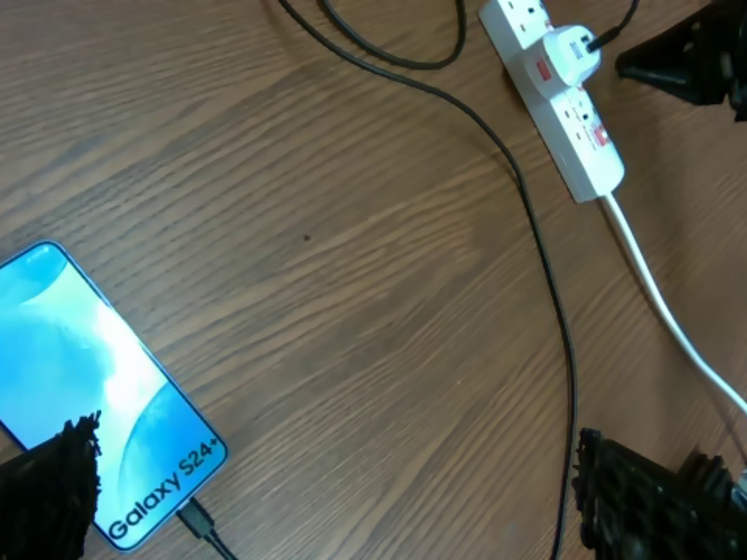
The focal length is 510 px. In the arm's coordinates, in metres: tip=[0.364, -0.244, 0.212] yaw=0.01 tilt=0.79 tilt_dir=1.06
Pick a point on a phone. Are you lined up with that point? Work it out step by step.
Phone: pixel (27, 335)
Spot straight below the gripper: (168, 409)
Error right in the image: about -0.072 m
Error up in the image: about 0.038 m
Image right, in the arm's axes = (cos(yaw), sin(yaw)) = (cos(0.01), sin(0.01)) = (1.000, 0.010)
Image up, in the arm's axes = (-sin(yaw), cos(yaw)) = (-0.010, 1.000)
Move = error right * image right + error up * image up = -0.072 * (1.000, 0.010) + 0.038 * (-0.010, 1.000) = (-0.072, 0.037) m
New position = tip + move = (0.364, -0.244) + (-0.072, 0.037) = (0.292, -0.207) m
Length of the move = sqrt((-0.072)^2 + 0.037^2) = 0.081 m
Lined up (within 0.02 m)? 0.081 >= 0.02, so no
